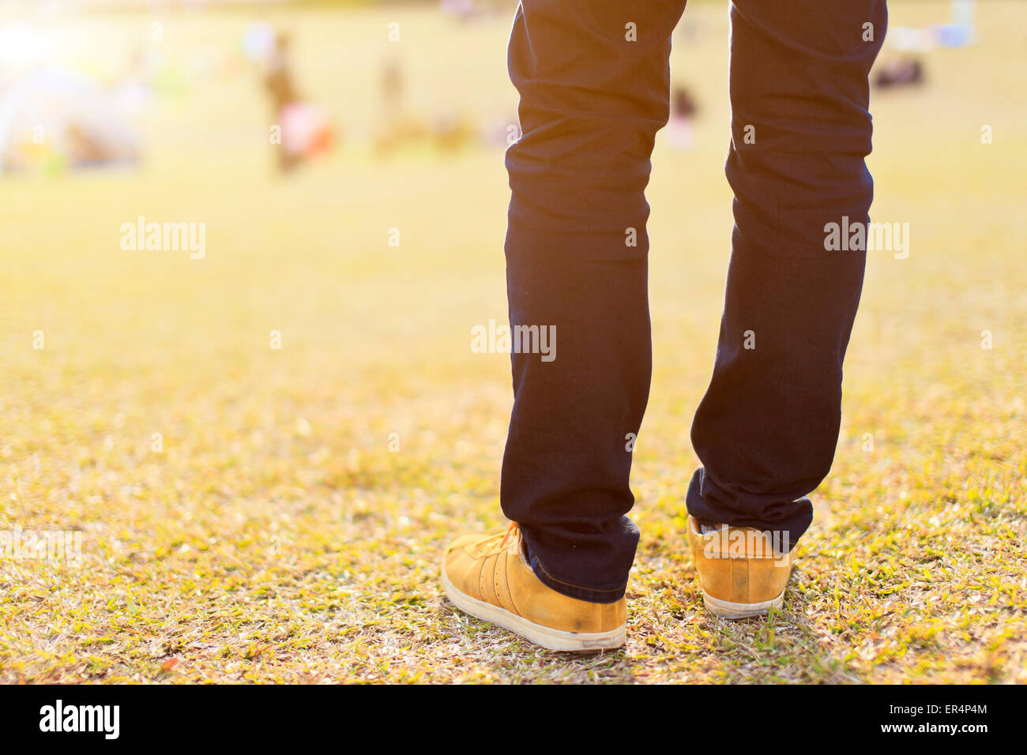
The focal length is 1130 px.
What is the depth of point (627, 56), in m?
1.060
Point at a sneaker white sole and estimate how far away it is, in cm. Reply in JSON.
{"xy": [531, 627], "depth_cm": 119.3}
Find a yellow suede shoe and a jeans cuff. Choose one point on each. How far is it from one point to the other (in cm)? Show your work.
Yellow suede shoe: at (524, 596), depth ~ 119.1 cm
Jeans cuff: at (572, 587), depth ~ 115.3 cm
Difference in the image plane ~ 5.0 cm
Depth difference = 119.1 - 115.3 = 3.8 cm
Distance = sqrt(difference in the image plane**2 + depth difference**2) = sqrt(5.0**2 + 3.8**2) = 6.3 cm
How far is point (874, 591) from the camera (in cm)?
125.2
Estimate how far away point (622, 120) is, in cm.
107.4
